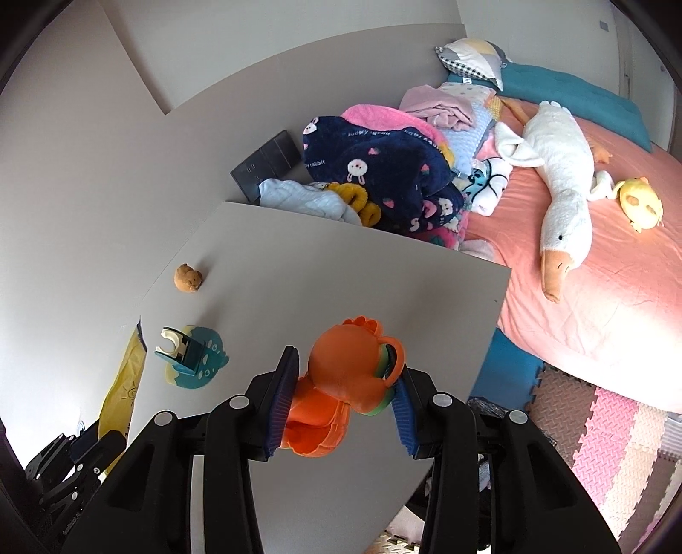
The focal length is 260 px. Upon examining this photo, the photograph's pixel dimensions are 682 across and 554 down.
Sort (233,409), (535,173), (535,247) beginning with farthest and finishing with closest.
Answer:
(535,173)
(535,247)
(233,409)

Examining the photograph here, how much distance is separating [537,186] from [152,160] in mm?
950

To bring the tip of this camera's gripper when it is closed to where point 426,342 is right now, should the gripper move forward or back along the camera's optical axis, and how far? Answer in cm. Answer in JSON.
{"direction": "forward", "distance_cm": 7.1}

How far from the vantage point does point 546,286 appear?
1.424 feet

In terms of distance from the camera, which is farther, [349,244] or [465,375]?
[349,244]

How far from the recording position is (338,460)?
0.167 m

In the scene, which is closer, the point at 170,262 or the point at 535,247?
the point at 170,262

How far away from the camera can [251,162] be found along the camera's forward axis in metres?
0.473

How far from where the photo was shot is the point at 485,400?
1.874ft

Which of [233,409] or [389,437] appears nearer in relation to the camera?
[233,409]

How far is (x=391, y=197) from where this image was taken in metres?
0.415

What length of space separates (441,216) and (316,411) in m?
0.442

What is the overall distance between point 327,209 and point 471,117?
510mm

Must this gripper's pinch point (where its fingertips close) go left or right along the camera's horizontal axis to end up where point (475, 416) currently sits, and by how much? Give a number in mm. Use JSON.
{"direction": "right", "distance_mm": 42}

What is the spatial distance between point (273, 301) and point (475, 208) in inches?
21.34

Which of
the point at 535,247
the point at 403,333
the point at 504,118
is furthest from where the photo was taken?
the point at 504,118

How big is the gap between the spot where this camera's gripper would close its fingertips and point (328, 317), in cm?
11.3

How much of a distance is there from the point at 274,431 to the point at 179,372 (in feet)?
0.857

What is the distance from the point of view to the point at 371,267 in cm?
25.9

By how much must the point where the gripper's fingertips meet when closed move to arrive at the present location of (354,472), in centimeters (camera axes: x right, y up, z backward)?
(0.9, -10.2, -3.0)

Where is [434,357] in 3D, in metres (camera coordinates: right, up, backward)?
(0.074, -0.055, -0.191)

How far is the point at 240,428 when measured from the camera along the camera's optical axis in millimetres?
64

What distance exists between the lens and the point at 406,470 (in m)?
0.150

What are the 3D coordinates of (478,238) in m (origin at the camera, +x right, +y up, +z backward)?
(0.330, 0.116, -0.563)

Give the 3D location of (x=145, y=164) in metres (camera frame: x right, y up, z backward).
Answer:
(-0.327, 0.205, -0.311)

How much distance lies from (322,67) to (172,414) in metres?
0.754

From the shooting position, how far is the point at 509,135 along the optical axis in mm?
596
